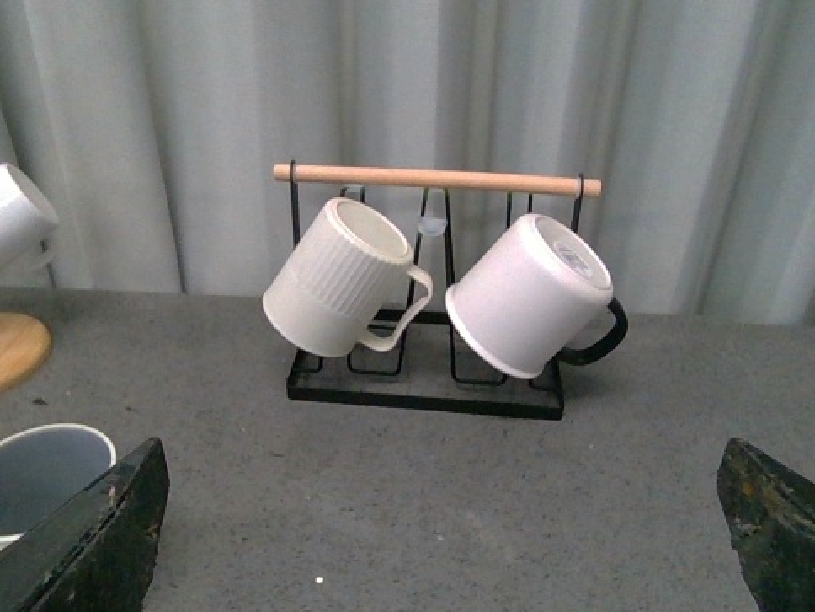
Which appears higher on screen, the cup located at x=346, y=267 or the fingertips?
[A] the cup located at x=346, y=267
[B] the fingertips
A
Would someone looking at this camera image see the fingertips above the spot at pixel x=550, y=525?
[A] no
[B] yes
B
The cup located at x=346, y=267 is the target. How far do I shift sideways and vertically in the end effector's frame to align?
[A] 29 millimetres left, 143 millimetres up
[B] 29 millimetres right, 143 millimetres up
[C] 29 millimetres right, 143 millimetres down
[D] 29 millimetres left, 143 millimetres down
D
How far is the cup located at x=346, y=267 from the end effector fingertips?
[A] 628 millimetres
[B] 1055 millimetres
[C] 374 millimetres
C
